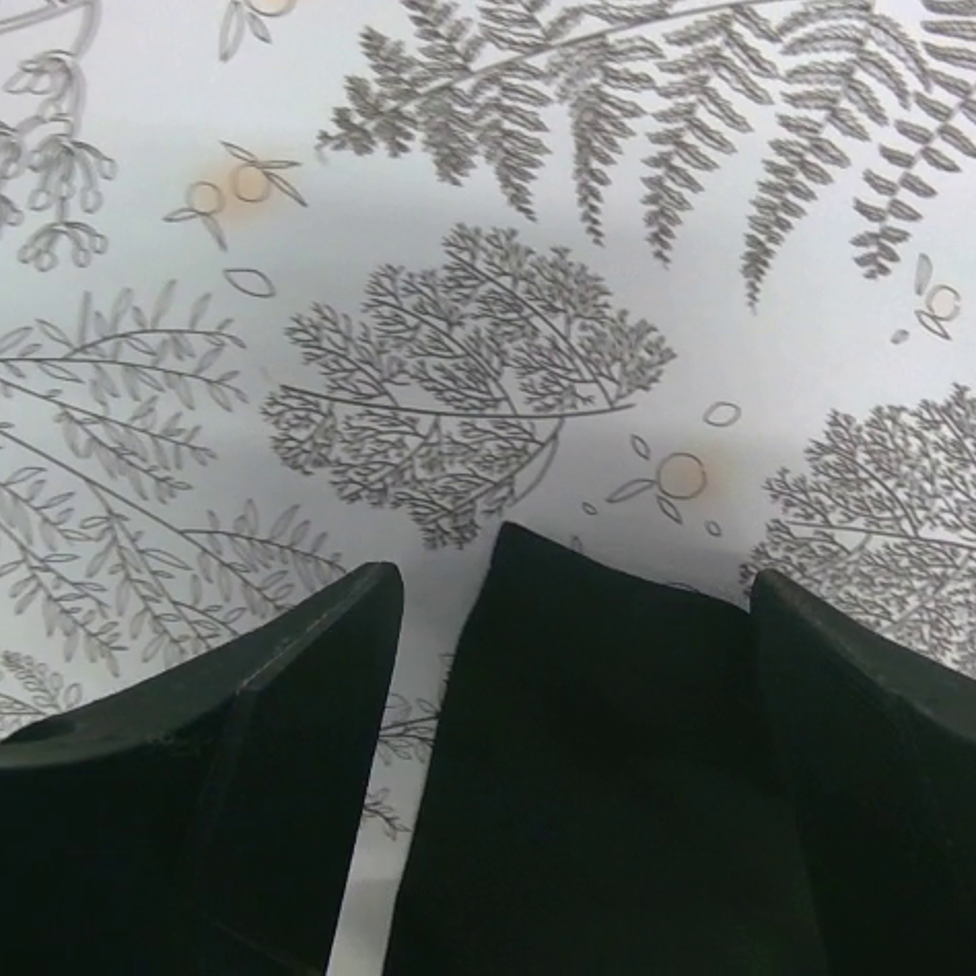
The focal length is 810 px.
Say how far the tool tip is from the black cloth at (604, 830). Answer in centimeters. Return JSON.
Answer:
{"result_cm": 5.3}
